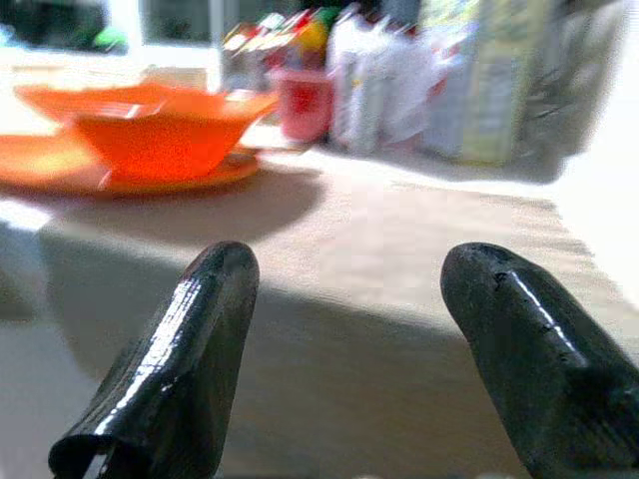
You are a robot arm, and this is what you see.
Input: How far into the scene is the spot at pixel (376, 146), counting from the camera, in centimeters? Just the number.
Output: 49.1
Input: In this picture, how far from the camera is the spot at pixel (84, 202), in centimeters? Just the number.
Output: 26.8
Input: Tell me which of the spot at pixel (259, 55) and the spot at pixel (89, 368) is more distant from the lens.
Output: spot at pixel (259, 55)
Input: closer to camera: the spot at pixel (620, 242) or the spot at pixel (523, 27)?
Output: spot at pixel (620, 242)
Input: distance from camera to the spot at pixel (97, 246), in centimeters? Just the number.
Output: 22.3
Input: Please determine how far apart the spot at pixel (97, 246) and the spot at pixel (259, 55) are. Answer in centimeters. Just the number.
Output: 44.3
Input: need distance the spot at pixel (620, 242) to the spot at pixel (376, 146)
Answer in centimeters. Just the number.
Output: 29.4
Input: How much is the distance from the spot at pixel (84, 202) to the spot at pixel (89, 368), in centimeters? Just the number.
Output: 11.5
